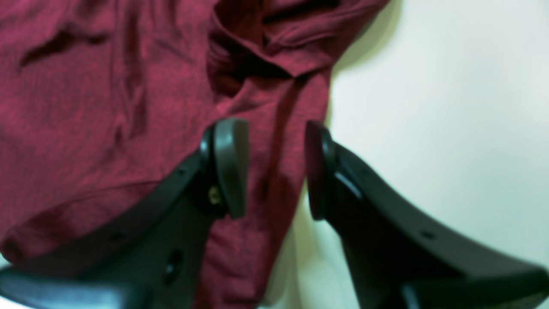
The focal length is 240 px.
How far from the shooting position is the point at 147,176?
0.131 m

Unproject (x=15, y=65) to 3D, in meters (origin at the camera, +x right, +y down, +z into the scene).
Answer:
(-0.160, -0.055, 0.141)

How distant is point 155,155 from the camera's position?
0.131 meters

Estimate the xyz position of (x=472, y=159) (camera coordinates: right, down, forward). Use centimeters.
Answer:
(10.6, 0.3, 12.6)

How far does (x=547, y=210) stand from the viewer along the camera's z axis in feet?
0.400

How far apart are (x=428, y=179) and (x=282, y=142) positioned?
0.267 ft

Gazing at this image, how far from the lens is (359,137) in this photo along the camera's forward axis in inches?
5.12

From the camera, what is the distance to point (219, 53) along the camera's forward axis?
11.5 cm

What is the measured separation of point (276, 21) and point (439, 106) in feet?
0.330

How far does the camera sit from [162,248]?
2.38 inches

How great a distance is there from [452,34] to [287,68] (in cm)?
10.1

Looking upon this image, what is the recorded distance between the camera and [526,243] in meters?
0.121

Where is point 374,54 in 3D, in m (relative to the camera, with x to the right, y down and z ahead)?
(0.057, -0.057, 0.135)

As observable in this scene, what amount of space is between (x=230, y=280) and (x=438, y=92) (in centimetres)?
15.3

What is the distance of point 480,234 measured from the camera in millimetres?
122

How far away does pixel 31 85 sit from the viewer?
139mm

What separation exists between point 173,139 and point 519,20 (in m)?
0.210

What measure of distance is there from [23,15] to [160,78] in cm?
10.5
